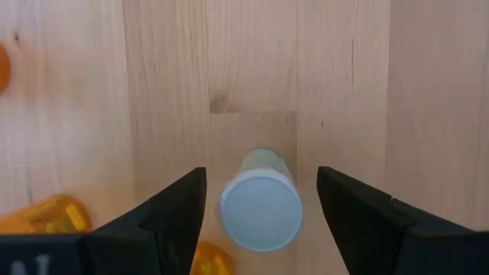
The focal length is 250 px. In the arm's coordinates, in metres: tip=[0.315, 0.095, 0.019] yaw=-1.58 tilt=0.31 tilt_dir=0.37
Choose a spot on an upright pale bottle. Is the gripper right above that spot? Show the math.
Upright pale bottle: at (260, 205)
Where the gripper would land: (267, 178)
Error right in the image ≈ -0.001 m
Error up in the image ≈ 0.000 m
Image right, in the arm's axes = (cos(yaw), sin(yaw)) = (cos(-1.58), sin(-1.58)) = (-0.009, -1.000)
Image up, in the arm's axes = (-sin(yaw), cos(yaw)) = (1.000, -0.009)
Move = error right × image right + error up × image up = -0.001 × (-0.009, -1.000) + 0.000 × (1.000, -0.009) = (0.000, 0.001) m
New position = tip + move = (0.315, 0.095) + (0.000, 0.001) = (0.315, 0.096) m
Distance to move = √(0.000² + 0.001²) = 0.001 m
Lined up (within 0.02 m)? 0.001 < 0.02, so yes
